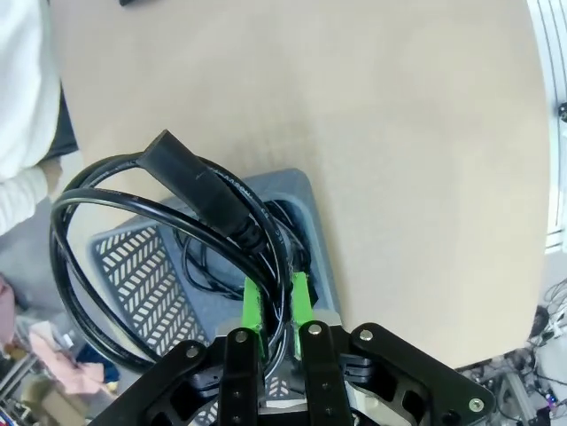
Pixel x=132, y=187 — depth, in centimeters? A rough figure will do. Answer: 38 centimeters.
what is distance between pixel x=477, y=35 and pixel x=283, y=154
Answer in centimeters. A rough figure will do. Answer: 26 centimeters.
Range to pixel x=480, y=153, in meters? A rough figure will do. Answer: 0.31 meters.
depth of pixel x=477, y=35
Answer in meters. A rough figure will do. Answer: 0.26 meters.
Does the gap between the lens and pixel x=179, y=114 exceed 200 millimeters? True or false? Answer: True.
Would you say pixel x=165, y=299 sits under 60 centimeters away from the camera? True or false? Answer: True.
